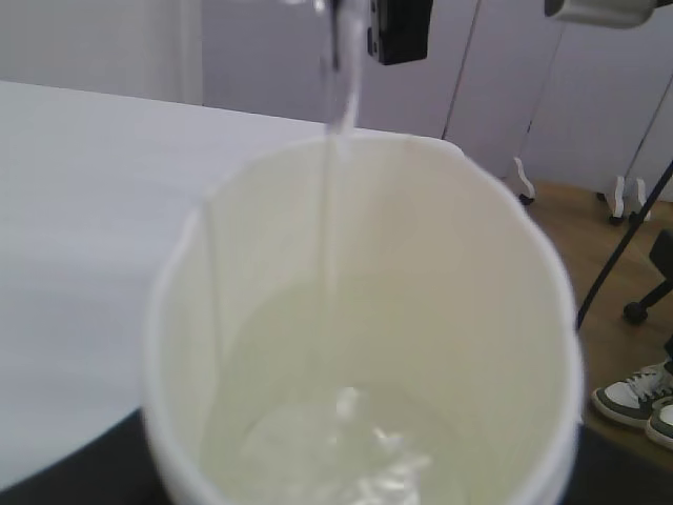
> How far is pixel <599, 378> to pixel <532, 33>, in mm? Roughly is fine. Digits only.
878
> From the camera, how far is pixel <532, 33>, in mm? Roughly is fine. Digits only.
1373
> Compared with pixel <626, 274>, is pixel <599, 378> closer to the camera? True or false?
True.
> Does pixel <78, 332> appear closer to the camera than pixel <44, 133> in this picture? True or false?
True.
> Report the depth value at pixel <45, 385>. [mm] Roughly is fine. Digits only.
220
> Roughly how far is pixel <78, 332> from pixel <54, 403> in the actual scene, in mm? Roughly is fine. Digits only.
40
